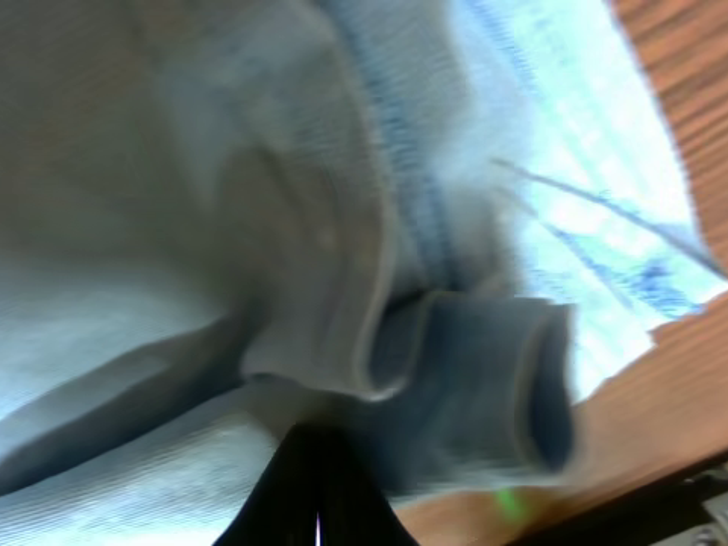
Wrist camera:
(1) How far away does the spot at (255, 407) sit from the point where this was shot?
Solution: Approximately 4.0 in.
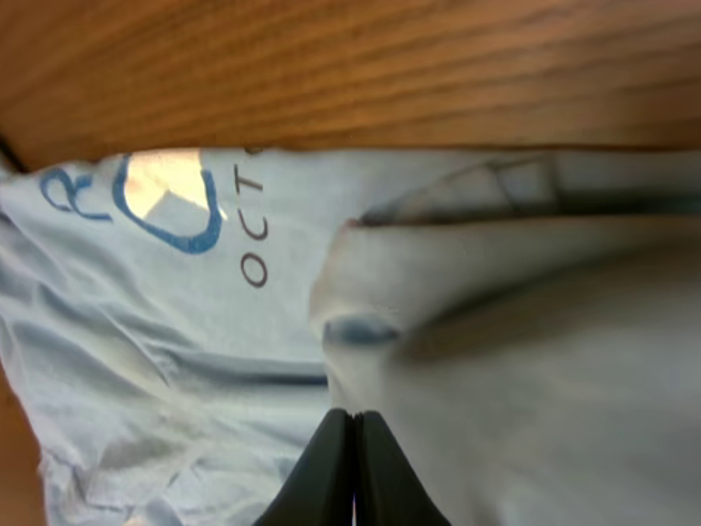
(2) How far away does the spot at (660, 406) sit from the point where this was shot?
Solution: Approximately 5.1 in.
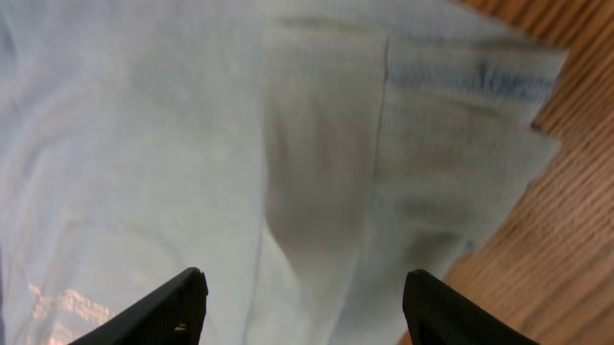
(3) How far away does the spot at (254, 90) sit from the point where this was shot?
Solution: Approximately 5.3 in.
